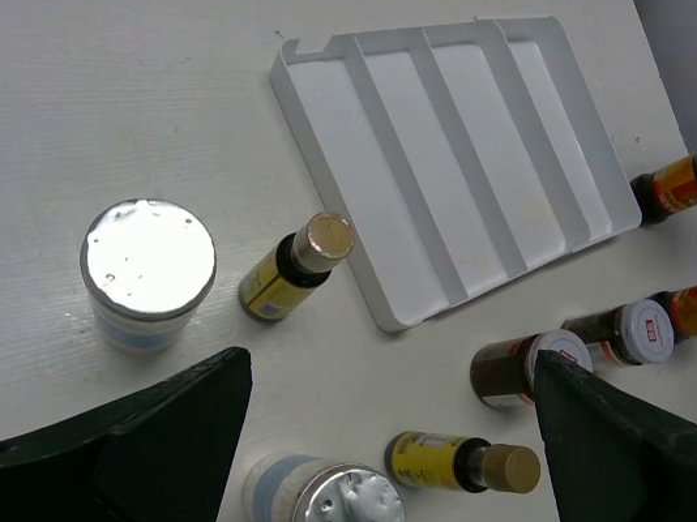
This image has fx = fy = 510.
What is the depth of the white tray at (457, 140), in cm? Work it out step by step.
Actual size ≈ 27.0 cm
Edges: (405, 29), (513, 278)
Size in the image = √((513 − 405)² + (278 − 29)²) = 271 px
Depth = focal length × actual size ÷ size in the image = 510 × 27.0 ÷ 271 = 50.8 cm
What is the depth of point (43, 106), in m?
0.361
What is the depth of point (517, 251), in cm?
51.4
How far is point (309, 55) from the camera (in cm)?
46.3
